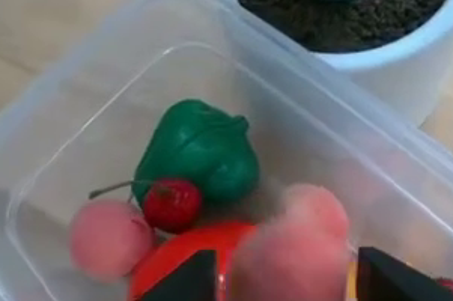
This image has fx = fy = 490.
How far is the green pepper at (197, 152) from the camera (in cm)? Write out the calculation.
Real span ≈ 4.4 cm
Edge pixels: (146, 152), (252, 152)
Span in the image = 252 - 146 = 106 px
Depth = focal length * real span / span in the image = 490 * 4.4 / 106 = 20.3 cm
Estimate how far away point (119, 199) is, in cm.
20.2
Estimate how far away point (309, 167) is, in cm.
23.0
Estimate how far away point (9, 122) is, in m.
0.167
